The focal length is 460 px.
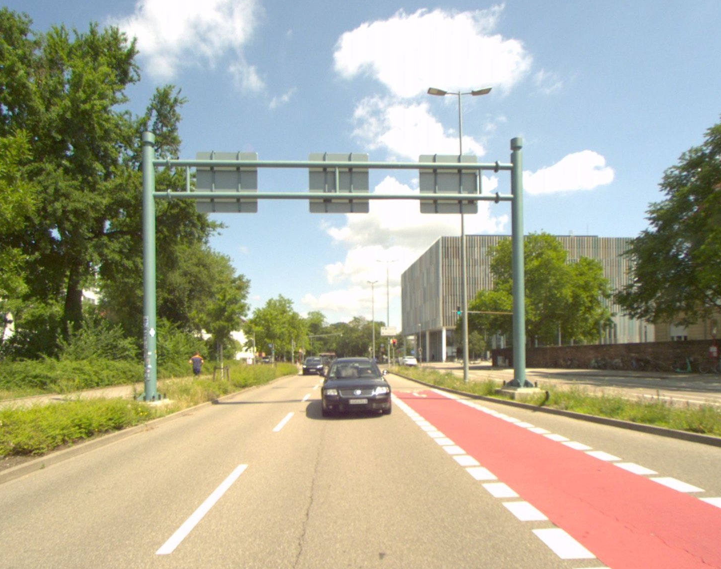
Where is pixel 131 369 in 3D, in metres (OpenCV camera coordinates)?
(-11.67, 4.32, 22.09)

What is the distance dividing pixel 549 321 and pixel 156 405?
2305 inches

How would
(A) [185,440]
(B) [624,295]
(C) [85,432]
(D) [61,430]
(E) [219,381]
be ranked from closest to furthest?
1. (D) [61,430]
2. (C) [85,432]
3. (A) [185,440]
4. (E) [219,381]
5. (B) [624,295]

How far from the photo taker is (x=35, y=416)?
7.56 meters

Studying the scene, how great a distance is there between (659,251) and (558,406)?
24112mm

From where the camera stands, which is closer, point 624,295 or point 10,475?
point 10,475

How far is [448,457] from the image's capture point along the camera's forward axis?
6882 millimetres

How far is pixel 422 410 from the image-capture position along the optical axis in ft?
40.4

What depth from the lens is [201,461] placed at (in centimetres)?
697

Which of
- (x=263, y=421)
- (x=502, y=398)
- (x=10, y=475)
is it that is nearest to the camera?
(x=10, y=475)

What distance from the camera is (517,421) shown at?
10158 mm

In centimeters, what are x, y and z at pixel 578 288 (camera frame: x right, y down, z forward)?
(2255, 75, 4953)

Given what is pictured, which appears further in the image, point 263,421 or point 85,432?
point 263,421

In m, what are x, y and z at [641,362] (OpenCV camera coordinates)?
(21.32, 6.16, 35.52)

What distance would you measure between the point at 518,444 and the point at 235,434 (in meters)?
5.82

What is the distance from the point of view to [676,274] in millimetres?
28790

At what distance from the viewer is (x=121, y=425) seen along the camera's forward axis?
889 centimetres

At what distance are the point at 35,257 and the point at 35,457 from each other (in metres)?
18.8

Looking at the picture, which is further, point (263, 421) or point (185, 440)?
point (263, 421)

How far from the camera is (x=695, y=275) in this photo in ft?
92.5

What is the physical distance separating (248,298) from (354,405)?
3644cm

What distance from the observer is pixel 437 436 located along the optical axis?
28.3ft

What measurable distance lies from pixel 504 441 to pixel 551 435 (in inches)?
43.3
